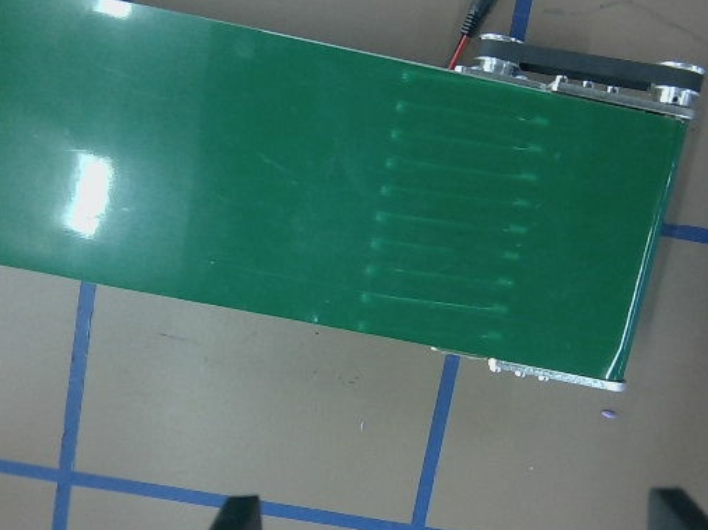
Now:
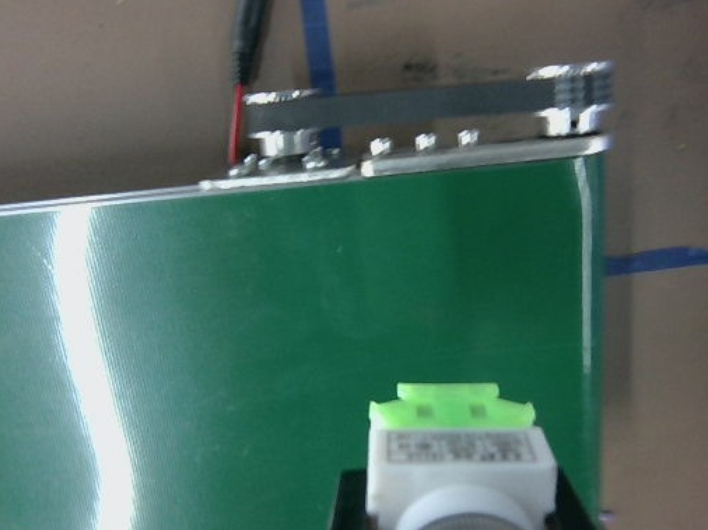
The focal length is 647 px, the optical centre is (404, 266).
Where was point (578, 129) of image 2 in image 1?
[678, 102]
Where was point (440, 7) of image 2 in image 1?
[598, 28]
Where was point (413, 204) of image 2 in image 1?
[573, 116]
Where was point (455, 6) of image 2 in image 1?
[608, 30]
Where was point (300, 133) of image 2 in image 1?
[507, 63]
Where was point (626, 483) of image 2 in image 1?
[628, 394]
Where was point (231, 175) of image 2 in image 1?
[471, 70]
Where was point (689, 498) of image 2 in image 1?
[669, 421]
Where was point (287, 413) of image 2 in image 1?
[455, 225]
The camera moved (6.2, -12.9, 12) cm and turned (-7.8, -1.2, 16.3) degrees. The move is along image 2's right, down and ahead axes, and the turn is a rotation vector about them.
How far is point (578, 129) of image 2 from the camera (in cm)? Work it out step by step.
In image 1: (678, 102)
Lens distortion: small
Without the rotation = (678, 102) rotated by (7.8, 1.2, -16.3) degrees = (635, -75)
Parallax in y = -75 - 129 = -204 px
Pixels from centre = -75 - 266 = -341 px
Depth = (focal length · move down - pixels from centre · move ahead) / parallax = (647 · (-12.9) - (-341) · 12) / (-204) = (-8346.3 - (-4092)) / (-204) = -4254.3 / (-204) = 20.9 cm
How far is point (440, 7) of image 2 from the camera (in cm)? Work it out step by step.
In image 1: (598, 28)
Lens distortion: small
Without the rotation = (598, 28) rotated by (7.8, 1.2, -16.3) degrees = (533, -130)
Parallax in y = -130 - 7 = -137 px
Pixels from centre = -130 - 266 = -396 px
Depth = (focal length · move down - pixels from centre · move ahead) / parallax = (647 · (-12.9) - (-396) · 12) / (-137) = (-8346.3 - (-4752)) / (-137) = -3594.3 / (-137) = 26.2 cm
